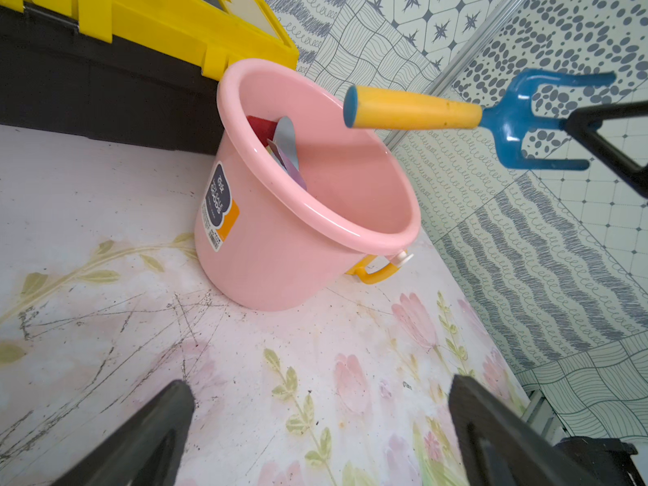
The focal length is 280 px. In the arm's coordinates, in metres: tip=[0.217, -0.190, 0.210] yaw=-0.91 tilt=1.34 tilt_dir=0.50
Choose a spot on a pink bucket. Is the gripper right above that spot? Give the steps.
Pink bucket: pixel (281, 238)
Going straight down, the gripper lands at: (182, 480)
Error right in the picture: about -0.001 m
Error up in the picture: about 0.122 m
Picture right, in the arm's axes = (cos(yaw), sin(yaw)) = (cos(-0.91), sin(-0.91)) = (0.614, -0.790)
Picture up, in the arm's axes = (-sin(yaw), cos(yaw)) = (0.790, 0.614)
Move = error right * picture right + error up * picture up = -0.001 * (0.614, -0.790) + 0.122 * (0.790, 0.614) = (0.096, 0.076) m
Goal = tip + move = (0.217, -0.190) + (0.096, 0.076) = (0.313, -0.114) m
Length of the move = sqrt(0.096^2 + 0.076^2) = 0.122 m
Lined up (within 0.02 m)? 0.122 >= 0.02, so no
